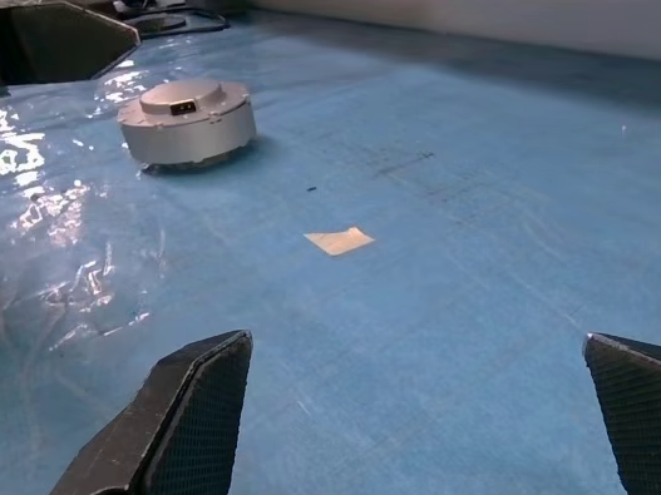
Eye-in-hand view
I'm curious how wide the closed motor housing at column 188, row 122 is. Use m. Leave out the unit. 0.09
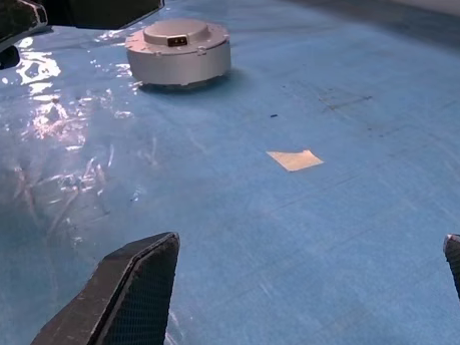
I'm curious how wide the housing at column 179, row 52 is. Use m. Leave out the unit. 0.09
